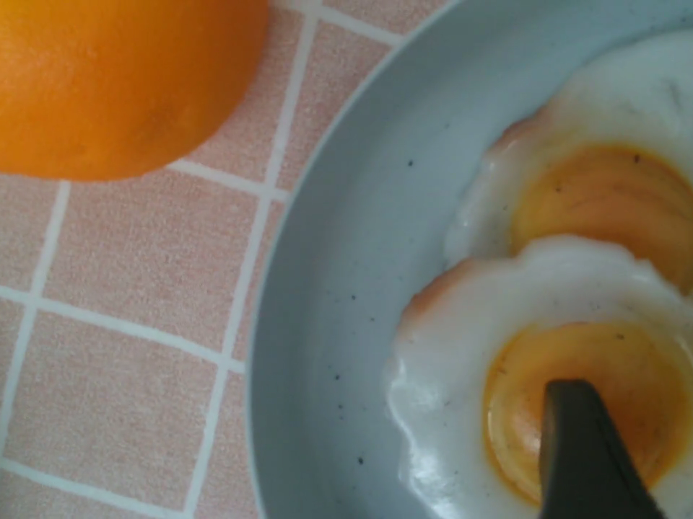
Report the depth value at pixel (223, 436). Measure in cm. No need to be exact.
About 16 centimeters
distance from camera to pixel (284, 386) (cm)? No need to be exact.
About 15 centimeters
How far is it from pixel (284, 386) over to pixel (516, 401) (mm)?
About 51 millimeters
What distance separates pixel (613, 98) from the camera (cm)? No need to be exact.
About 13 centimeters
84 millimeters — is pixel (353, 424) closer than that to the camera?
Nope
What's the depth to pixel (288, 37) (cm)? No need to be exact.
About 15 centimeters
